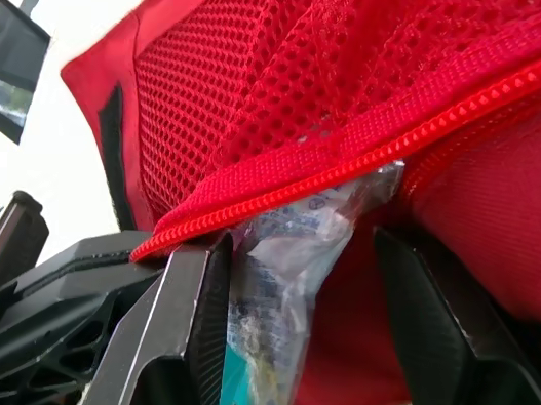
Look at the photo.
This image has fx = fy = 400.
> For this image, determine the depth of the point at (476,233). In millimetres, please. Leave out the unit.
67
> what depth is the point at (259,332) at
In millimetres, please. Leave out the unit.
92
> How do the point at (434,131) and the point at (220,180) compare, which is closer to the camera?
point at (434,131)
